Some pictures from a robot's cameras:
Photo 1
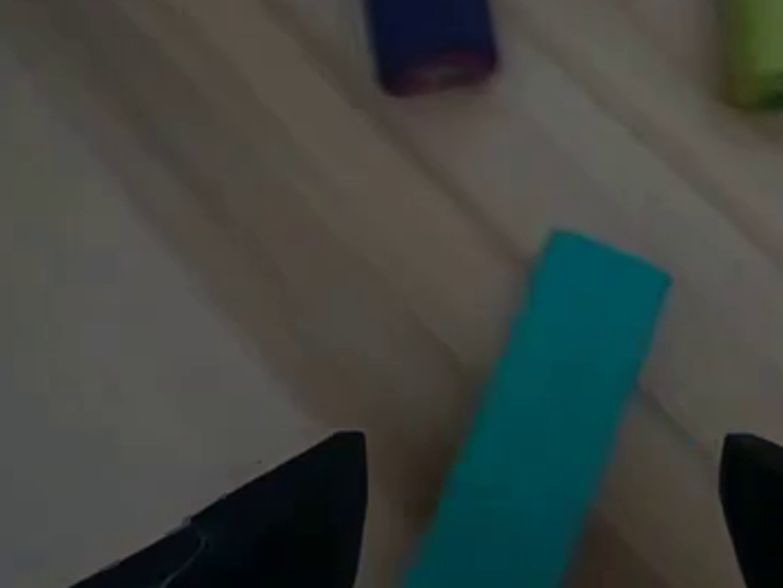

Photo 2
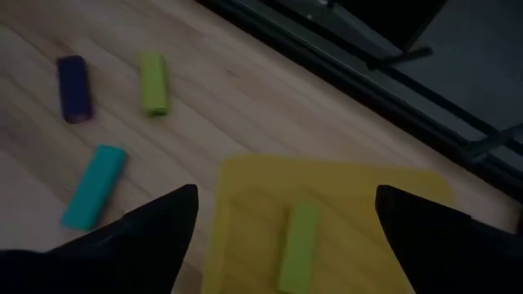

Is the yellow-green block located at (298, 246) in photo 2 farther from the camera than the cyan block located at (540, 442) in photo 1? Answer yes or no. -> Yes.
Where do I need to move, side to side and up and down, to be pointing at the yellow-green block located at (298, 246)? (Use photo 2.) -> Right by 1.9cm / down by 10.3cm.
